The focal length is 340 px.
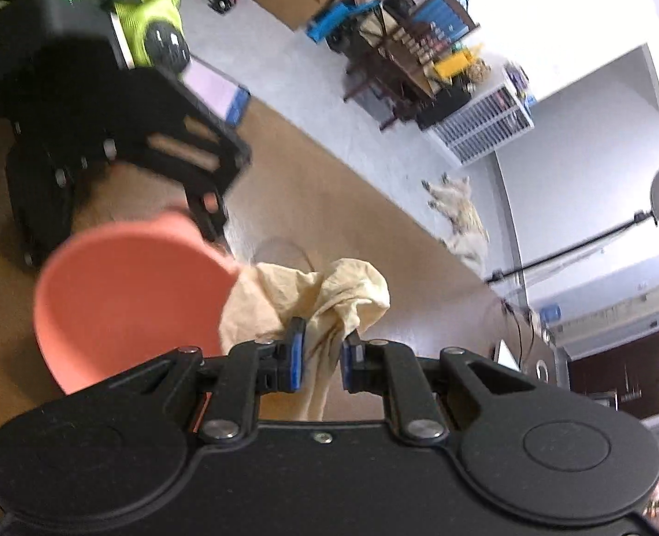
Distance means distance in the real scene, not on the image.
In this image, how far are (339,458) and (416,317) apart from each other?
47.6cm

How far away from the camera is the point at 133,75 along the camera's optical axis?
10.4cm

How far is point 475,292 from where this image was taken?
67.6cm

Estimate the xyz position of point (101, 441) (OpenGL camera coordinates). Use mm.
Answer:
(-40, -31, -46)

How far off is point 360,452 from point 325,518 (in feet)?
0.052

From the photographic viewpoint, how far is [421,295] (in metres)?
0.532

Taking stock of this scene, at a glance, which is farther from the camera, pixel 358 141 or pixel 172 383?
pixel 358 141

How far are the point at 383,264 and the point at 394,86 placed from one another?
1.981 m

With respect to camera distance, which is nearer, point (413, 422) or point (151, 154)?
point (413, 422)

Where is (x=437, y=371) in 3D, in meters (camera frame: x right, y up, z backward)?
(0.031, -0.030, -0.095)

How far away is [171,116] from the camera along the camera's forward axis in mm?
124

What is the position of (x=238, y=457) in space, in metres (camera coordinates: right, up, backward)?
(-0.015, -0.031, -0.050)

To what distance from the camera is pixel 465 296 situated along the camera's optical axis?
2.101 feet

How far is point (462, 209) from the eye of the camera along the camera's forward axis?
2333 mm

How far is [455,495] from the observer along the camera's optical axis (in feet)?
0.133

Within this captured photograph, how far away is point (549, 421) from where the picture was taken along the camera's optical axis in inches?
2.13

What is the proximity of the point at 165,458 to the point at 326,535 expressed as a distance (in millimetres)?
28

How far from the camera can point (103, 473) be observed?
39 millimetres

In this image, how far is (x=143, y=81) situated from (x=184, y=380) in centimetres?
11.3

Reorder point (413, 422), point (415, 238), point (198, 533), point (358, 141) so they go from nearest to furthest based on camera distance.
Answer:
point (198, 533)
point (413, 422)
point (415, 238)
point (358, 141)

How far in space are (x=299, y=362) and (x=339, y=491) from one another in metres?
0.067

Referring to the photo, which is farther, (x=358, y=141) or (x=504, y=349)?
(x=358, y=141)

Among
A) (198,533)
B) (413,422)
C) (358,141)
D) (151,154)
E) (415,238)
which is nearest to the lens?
(198,533)
